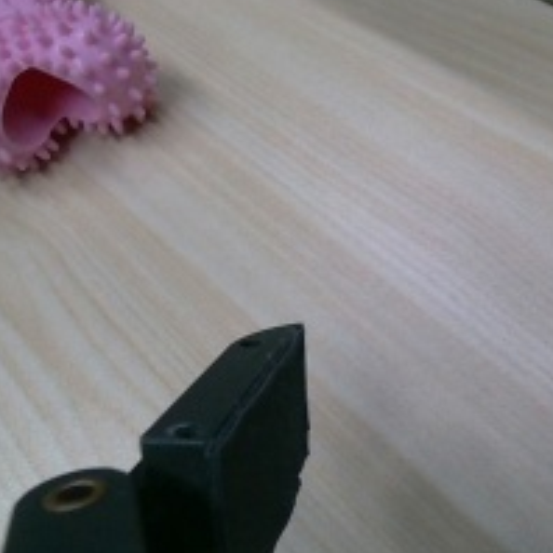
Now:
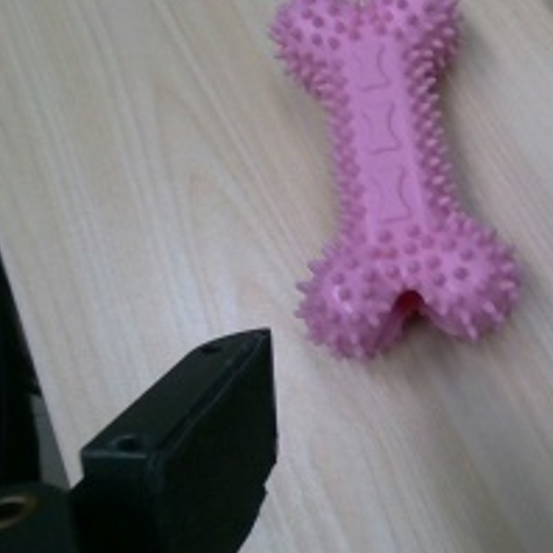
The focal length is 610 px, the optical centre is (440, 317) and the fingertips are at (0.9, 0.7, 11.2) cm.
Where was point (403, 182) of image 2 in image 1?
out of view
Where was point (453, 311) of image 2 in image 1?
[84, 82]
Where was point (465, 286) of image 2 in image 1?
[91, 60]
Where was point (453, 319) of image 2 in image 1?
[87, 88]
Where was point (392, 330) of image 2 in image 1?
[32, 128]
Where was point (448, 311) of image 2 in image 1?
[77, 81]
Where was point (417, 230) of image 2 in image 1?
[23, 18]
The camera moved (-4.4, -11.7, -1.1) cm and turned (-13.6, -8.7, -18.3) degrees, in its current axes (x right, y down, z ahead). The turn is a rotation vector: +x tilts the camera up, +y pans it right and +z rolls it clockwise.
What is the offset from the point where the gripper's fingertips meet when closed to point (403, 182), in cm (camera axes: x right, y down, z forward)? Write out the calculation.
Same point in image 1: out of view, so can't triangulate
Depth ≈ 15.7 cm
Right of the camera = (x − centre x) × depth / focal length = (403 − 440) × 15.7 / 610 = -1.0 cm
Down from the camera = (y − centre y) × depth / focal length = (182 − 317) × 15.7 / 610 = -3.5 cm
From the fingertips = (right, down, depth) − fingertips = (-1.0, -3.5, 15.7) − (0.9, 0.7, 11.2) = (-1.9, -4.2, 4.5) cm
Between the fingers? no
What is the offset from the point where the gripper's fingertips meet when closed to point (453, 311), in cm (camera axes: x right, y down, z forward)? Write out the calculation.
Same point in image 1: (84, 82)
Lens distortion: small
With the camera's turn undone = (84, 82) rotated by (13.6, 8.7, 18.3) degrees = (275, -178)
Shift in y = -178 − 311 = -489 px
Pixels from centre = -178 − 317 = -495 px
Depth = (focal length × move down − pixels from centre × move ahead) / shift = (610 × (-11.7) − (-495) × (-1.1)) / (-489) = (-7137 − 544.5) / (-489) = -7681.5 / (-489) = 15.7 cm
Right of the camera = (x − centre x) × depth / focal length = (453 − 440) × 15.7 / 610 = 0.3 cm
Down from the camera = (y − centre y) × depth / focal length = (311 − 317) × 15.7 / 610 = -0.2 cm
From the fingertips = (right, down, depth) − fingertips = (0.3, -0.2, 15.7) − (0.9, 0.7, 11.2) = (-0.6, -0.9, 4.5) cm
Between the fingers? no
